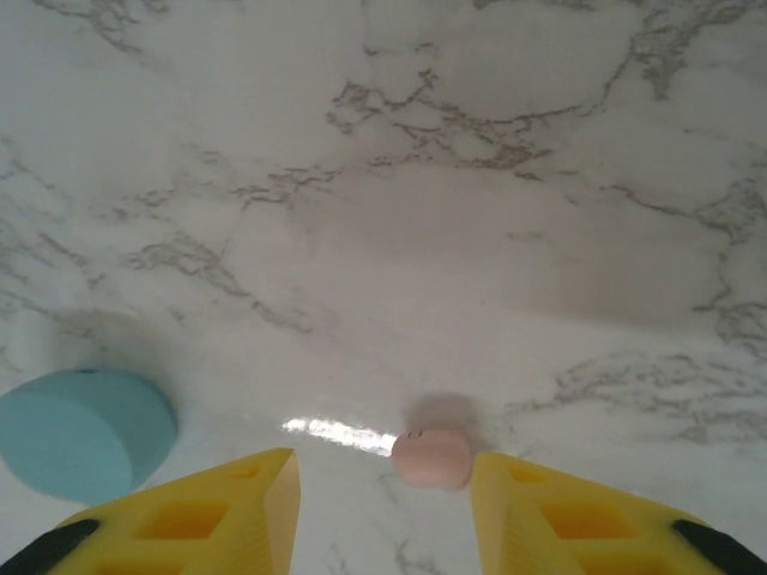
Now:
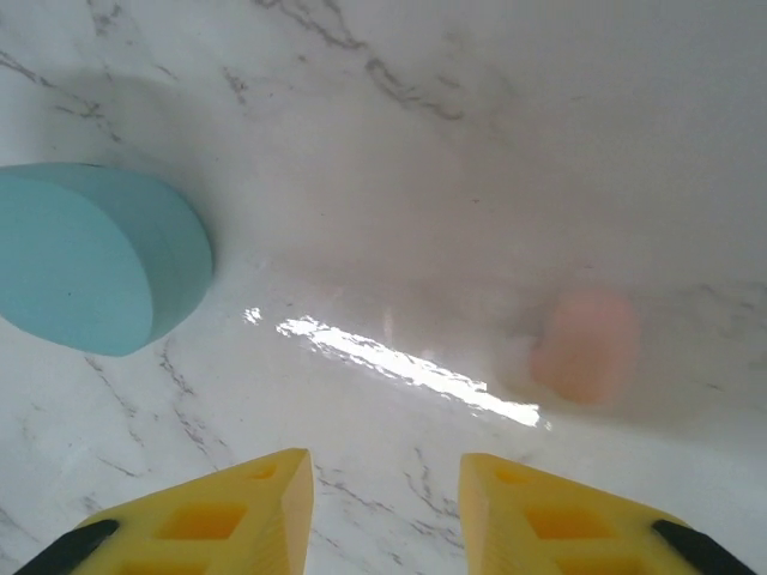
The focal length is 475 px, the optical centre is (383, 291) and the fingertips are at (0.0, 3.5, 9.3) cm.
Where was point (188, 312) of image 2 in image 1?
[159, 463]
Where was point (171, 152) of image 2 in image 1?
[141, 356]
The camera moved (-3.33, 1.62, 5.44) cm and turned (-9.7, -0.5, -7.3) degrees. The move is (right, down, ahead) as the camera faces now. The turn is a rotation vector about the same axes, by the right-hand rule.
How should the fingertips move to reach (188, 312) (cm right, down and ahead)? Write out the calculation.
Same point in image 1: (159, 463)
Lens distortion: small, but the point shifts too little to triangulate reliably
Depth by eye: about 11.3 cm
Right of the camera = (x - centre x) * depth / focal length = (188 - 383) * 11.3 / 475 = -4.6 cm
Down from the camera = (y - centre y) * depth / focal length = (312 - 291) * 11.3 / 475 = 0.5 cm
From the fingertips = (right, down, depth) - fingertips = (-4.6, 0.5, 11.3) - (0.0, 3.5, 9.3) = (-4.6, -3.0, 2.0) cm
Would closing now pinch that exact spot? no
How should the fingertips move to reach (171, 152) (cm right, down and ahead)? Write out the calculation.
Same point in image 1: (141, 356)
Lens distortion: small
Without the rotation = (141, 356) rotated by (9.7, 0.5, 7.3) degrees = (146, 245)
Parallax in y = 245 - 152 = 93 px
Pixels from centre = 245 - 291 = -46 px
Depth = (focal length * move down - pixels from centre * move ahead) / parallax = (475 * 1.62 - (-46) * 5.44) / 93 = (769.5 - (-250.24)) / 93 = 1019.74 / 93 = 11.0 cm
Right of the camera = (x - centre x) * depth / focal length = (171 - 383) * 11.0 / 475 = -4.9 cm
Down from the camera = (y - centre y) * depth / focal length = (152 - 291) * 11.0 / 475 = -3.2 cm
From the fingertips = (right, down, depth) - fingertips = (-4.9, -3.2, 11.0) - (0.0, 3.5, 9.3) = (-4.9, -6.7, 1.7) cm
Would closing now pinch that exact spot? no
